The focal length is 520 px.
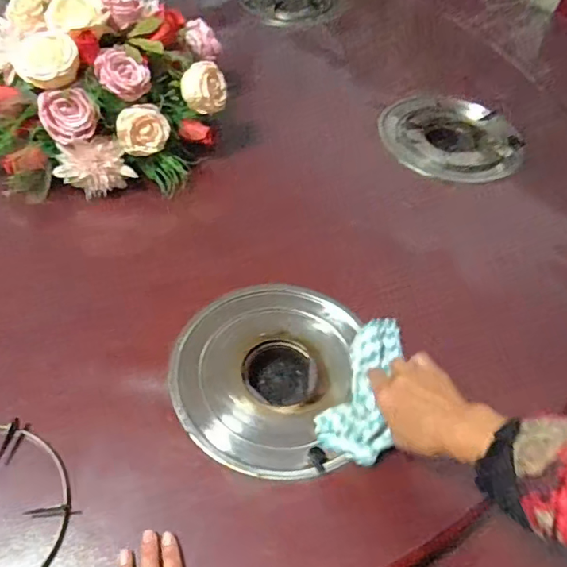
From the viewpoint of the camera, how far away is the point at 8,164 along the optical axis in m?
0.742

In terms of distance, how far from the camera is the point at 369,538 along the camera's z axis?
21.47 inches

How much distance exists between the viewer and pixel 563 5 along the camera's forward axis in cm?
150.8

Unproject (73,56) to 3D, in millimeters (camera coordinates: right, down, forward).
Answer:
(-282, -304, 689)

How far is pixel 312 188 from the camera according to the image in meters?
0.896

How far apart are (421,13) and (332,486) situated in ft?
5.789

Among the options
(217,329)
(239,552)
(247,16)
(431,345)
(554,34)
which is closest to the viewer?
(239,552)

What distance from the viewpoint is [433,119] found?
1.024 meters

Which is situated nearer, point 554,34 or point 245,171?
point 245,171

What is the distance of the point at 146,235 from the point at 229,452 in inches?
16.30

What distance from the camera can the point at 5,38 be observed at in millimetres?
726

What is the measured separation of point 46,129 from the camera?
2.371 feet

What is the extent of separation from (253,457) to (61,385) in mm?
246

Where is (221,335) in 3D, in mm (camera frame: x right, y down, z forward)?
(-80, 66, 661)

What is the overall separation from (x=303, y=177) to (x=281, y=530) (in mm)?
569

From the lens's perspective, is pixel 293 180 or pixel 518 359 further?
pixel 293 180

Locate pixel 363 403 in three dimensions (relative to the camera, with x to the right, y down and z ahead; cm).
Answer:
(8.9, 13.4, 59.0)

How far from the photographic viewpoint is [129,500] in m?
0.535

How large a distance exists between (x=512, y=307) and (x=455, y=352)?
10.3cm

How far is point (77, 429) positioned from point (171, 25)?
565mm

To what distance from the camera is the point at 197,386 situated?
2.030ft

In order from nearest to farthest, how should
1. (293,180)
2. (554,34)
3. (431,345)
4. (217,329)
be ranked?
(217,329) < (431,345) < (293,180) < (554,34)

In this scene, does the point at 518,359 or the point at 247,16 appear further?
the point at 247,16
